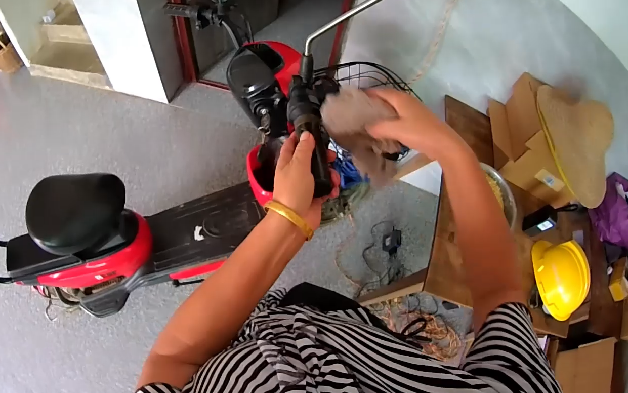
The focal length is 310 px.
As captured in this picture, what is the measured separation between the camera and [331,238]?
1358 millimetres

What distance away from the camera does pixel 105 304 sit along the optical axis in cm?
83.4

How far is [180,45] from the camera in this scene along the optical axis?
1.301 meters

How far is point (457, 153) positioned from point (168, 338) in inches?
14.58

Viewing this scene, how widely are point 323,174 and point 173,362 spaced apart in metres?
0.264

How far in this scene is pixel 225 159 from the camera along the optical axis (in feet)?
4.564

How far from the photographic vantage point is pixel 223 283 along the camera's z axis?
30.2 centimetres

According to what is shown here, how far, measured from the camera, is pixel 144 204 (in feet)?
4.166

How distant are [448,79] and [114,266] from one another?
123.3 centimetres

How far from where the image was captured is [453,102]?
3.246 ft

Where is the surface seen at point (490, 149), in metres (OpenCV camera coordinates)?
(0.608, -0.159, 0.924)

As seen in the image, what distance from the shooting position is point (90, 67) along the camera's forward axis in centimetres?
125.6

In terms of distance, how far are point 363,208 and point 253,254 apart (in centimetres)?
116.9

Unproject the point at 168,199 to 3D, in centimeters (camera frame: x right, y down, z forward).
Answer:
(-64.6, 1.1, 128.3)

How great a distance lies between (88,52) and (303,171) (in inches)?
62.43

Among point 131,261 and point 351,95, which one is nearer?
point 351,95

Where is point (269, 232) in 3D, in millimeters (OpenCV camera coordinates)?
(-45, 37, 311)

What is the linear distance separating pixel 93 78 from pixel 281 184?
66.01 inches

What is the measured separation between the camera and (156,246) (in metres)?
0.915
